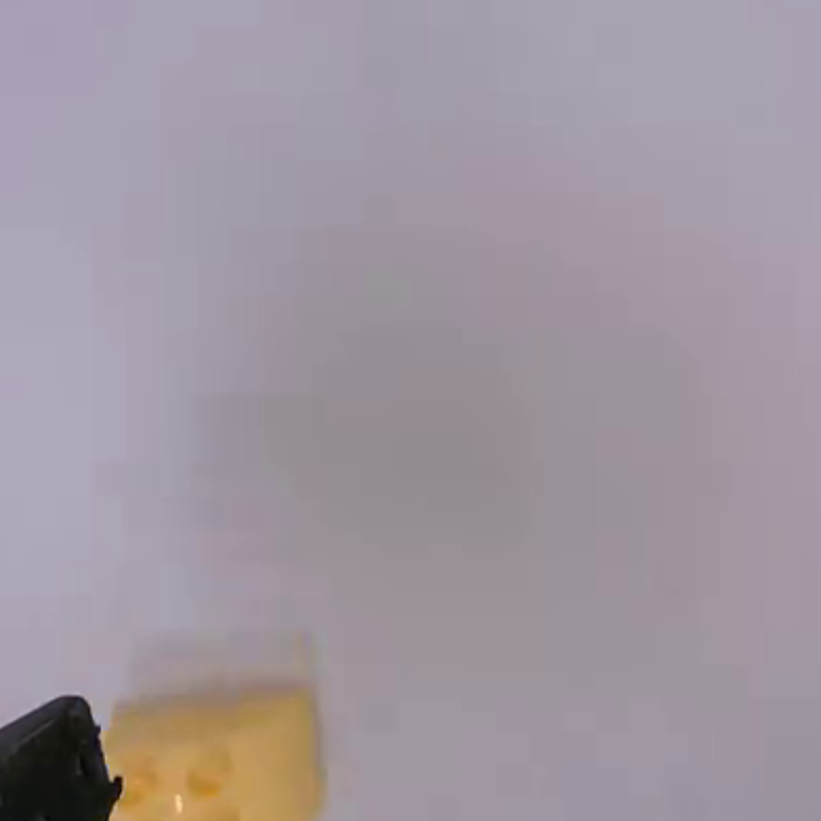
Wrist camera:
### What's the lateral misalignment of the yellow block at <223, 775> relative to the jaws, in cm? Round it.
left by 6

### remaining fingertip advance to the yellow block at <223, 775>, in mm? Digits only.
63

